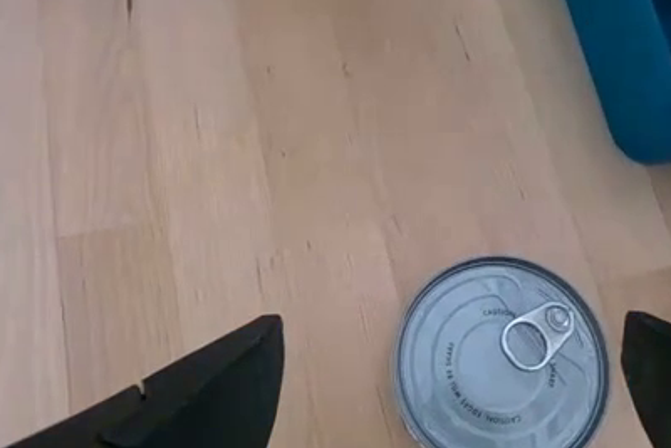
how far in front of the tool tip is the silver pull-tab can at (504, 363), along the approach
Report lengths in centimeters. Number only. 8.7
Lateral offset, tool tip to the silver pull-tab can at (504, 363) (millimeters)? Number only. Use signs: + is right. +27
